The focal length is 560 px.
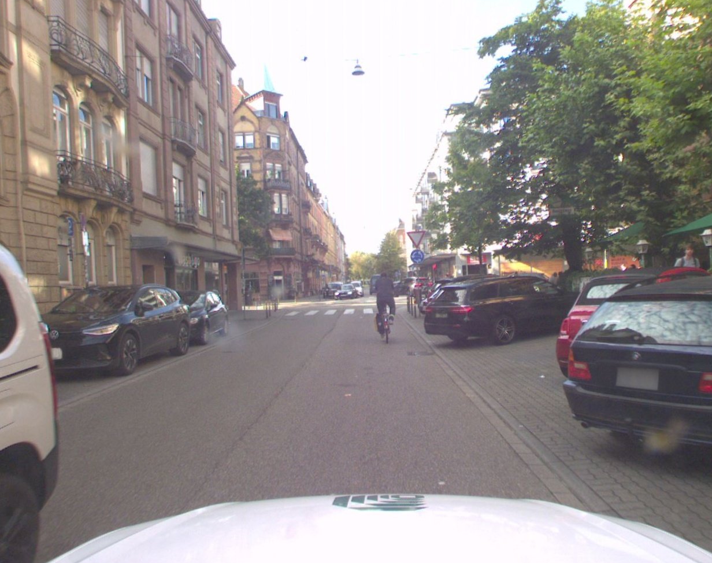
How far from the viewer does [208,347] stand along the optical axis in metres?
14.3

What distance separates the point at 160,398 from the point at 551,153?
13552 mm

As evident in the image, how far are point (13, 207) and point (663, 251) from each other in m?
17.5

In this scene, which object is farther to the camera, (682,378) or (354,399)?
(354,399)

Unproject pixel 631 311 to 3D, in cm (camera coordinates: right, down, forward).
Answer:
(257, 28, 515)

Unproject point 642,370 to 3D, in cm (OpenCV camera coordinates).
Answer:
(216, 66, 417)

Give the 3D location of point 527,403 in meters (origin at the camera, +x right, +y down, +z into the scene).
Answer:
(2.05, 1.45, 6.66)

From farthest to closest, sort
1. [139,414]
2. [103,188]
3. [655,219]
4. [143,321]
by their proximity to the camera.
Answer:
[103,188]
[655,219]
[143,321]
[139,414]

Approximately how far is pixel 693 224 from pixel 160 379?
45.2 ft

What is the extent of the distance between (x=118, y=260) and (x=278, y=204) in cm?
3915

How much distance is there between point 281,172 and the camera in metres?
59.4

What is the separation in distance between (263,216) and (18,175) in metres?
40.5

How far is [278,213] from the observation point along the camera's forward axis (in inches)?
2271

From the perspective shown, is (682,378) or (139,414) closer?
(682,378)

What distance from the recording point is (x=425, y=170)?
67888mm

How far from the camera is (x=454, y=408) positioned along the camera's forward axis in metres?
6.59

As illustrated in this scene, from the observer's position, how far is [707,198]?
19.0 metres

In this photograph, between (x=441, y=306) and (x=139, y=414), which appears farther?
(x=441, y=306)

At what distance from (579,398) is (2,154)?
45.7 feet

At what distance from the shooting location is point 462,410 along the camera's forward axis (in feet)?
21.4

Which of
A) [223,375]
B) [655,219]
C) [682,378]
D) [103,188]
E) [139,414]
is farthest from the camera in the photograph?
[103,188]

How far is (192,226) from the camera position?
82.8 ft

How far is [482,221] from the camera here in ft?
91.2
